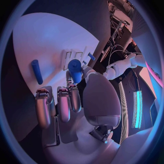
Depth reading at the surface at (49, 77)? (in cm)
approximately 12.2 cm
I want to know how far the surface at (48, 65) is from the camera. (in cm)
approximately 9.8 cm
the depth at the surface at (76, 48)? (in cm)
approximately 14.6 cm
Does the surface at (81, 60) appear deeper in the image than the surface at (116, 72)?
no
